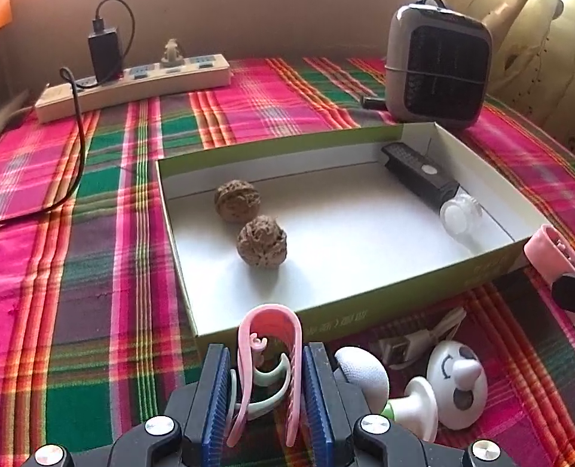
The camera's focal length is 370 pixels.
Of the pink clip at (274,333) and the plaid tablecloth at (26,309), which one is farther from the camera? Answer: the plaid tablecloth
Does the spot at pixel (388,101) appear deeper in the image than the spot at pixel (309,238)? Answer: yes
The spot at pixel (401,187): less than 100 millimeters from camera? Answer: no
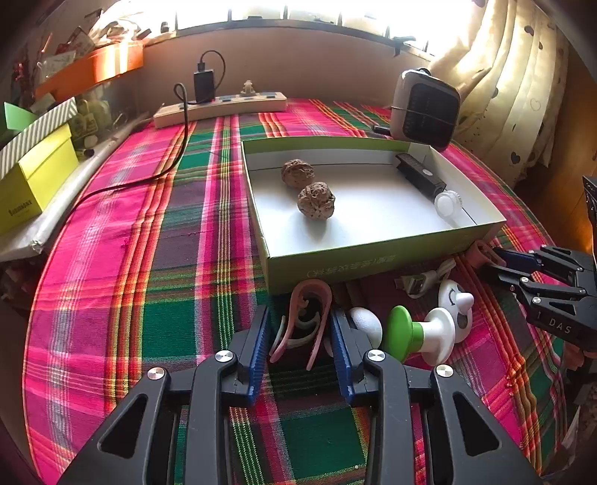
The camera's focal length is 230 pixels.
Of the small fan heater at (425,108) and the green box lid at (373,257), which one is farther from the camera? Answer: the small fan heater
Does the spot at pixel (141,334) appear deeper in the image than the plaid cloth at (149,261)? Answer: no
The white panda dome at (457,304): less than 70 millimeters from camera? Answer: no
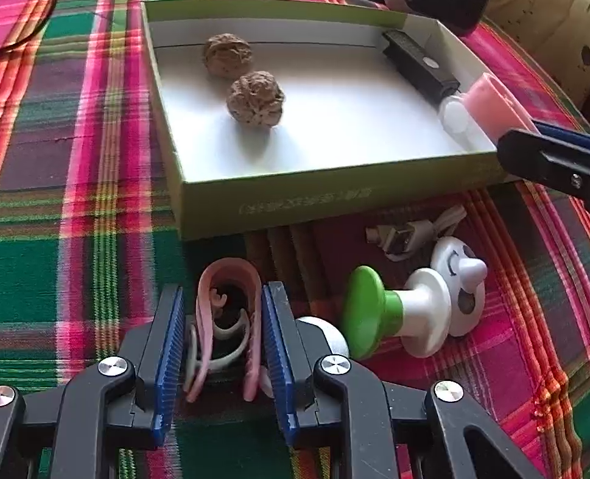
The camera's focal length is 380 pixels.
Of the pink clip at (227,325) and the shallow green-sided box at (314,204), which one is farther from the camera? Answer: the shallow green-sided box
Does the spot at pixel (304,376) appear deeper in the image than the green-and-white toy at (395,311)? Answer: no
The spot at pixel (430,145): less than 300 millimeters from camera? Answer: yes
